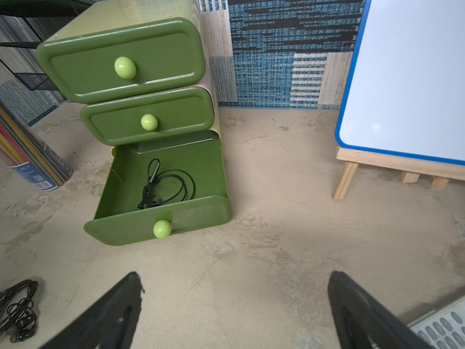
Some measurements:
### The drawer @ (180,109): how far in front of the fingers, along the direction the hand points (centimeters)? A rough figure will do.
26

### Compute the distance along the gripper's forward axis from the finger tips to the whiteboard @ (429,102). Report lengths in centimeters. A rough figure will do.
17

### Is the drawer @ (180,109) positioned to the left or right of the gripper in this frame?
left

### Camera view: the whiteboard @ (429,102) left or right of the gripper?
right

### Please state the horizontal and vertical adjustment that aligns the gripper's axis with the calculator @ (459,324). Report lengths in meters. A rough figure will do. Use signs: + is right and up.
(0.22, -0.13)

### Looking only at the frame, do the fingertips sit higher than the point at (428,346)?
yes

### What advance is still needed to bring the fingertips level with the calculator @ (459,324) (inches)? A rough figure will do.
2

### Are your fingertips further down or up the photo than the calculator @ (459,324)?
up

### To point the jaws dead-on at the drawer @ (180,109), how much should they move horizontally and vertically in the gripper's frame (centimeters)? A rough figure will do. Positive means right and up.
(-9, 3)

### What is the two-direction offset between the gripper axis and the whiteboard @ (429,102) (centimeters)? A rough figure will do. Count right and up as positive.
(22, 6)

